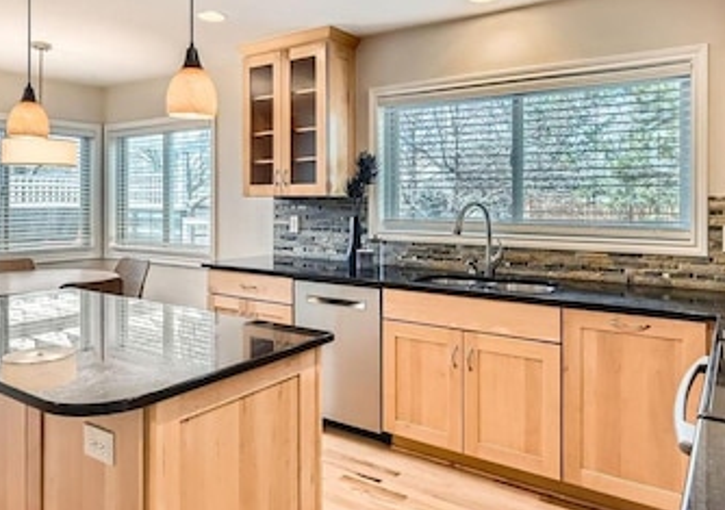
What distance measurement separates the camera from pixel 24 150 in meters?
2.95

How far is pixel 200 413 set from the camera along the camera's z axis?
58.6 inches

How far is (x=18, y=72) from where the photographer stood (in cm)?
476

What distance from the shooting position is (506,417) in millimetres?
2752

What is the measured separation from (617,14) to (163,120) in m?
3.60

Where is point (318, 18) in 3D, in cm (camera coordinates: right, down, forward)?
(-26, -137, 342)

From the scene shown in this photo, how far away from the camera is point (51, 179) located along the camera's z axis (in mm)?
5179

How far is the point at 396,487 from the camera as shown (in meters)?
2.77

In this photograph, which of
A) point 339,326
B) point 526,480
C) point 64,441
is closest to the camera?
point 64,441

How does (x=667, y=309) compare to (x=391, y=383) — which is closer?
(x=667, y=309)

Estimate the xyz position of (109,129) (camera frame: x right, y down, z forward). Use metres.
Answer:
(-2.30, -1.15, 5.41)

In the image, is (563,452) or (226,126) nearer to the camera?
(563,452)

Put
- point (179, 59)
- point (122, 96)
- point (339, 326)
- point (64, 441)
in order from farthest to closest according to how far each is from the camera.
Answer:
point (122, 96) > point (179, 59) > point (339, 326) > point (64, 441)

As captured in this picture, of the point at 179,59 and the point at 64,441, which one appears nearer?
the point at 64,441

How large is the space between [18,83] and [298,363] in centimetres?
441

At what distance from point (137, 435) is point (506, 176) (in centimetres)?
253

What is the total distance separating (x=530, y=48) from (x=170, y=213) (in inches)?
129

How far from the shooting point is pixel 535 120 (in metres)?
3.24

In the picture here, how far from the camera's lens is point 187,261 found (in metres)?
4.95

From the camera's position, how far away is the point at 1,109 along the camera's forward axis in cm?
477

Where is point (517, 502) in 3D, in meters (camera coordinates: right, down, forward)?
(0.68, 1.07, 2.65)

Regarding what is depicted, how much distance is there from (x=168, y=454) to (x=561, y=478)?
185 centimetres

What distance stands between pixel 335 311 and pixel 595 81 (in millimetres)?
1801
